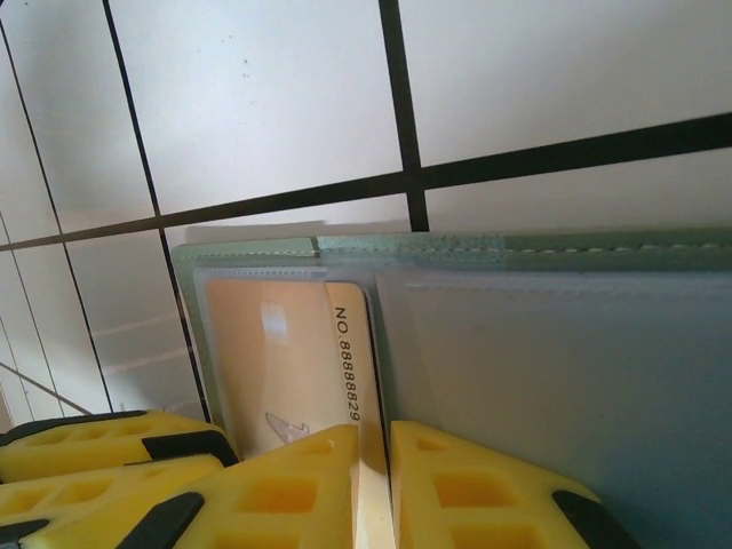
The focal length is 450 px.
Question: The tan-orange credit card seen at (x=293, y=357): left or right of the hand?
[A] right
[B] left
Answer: [B]

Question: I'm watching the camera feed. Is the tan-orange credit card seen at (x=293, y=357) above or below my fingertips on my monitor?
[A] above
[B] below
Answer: [A]

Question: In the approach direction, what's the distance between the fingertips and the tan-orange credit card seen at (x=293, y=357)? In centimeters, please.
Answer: 1.8 cm

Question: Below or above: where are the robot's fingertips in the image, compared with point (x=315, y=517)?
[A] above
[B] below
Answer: [A]

